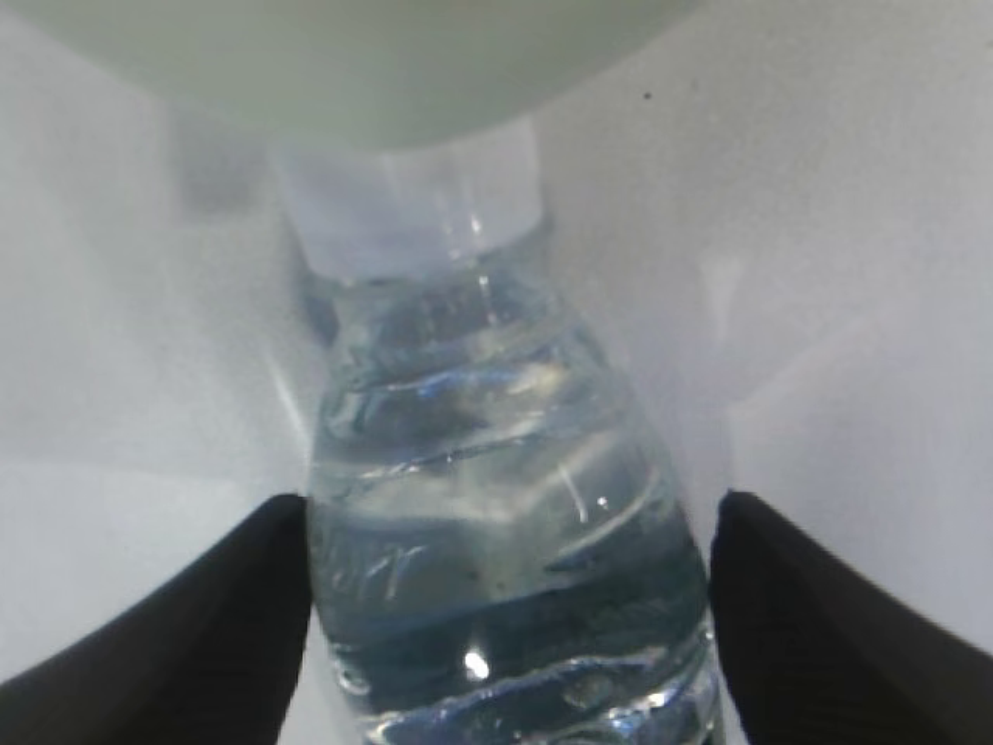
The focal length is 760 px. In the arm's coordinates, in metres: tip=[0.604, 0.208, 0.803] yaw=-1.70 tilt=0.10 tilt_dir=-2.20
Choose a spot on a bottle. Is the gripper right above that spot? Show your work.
Bottle: at (477, 443)
Where the gripper would land: (497, 453)
Error right in the image: about -0.004 m
Error up in the image: about 0.011 m
Image right, in the arm's axes = (cos(yaw), sin(yaw)) = (cos(-1.70), sin(-1.70)) = (-0.129, -0.992)
Image up, in the arm's axes = (-sin(yaw), cos(yaw)) = (0.992, -0.129)
Move = error right * image right + error up * image up = -0.004 * (-0.129, -0.992) + 0.011 * (0.992, -0.129) = (0.011, 0.003) m
New position = tip + move = (0.604, 0.208) + (0.011, 0.003) = (0.615, 0.211) m
Length of the move = sqrt(0.011^2 + 0.003^2) = 0.011 m
Lined up (within 0.02 m)? 0.011 < 0.02, so yes
